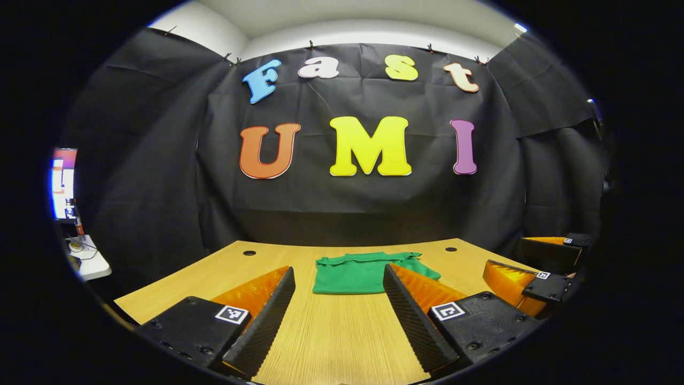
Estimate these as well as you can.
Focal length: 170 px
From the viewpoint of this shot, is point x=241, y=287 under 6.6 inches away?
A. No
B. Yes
B
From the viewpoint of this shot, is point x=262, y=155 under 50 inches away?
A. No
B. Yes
B
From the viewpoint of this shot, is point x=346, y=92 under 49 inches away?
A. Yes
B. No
A
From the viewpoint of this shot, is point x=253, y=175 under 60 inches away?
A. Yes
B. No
A
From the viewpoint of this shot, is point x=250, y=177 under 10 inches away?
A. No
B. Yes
A
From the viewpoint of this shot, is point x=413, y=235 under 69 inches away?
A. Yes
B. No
A
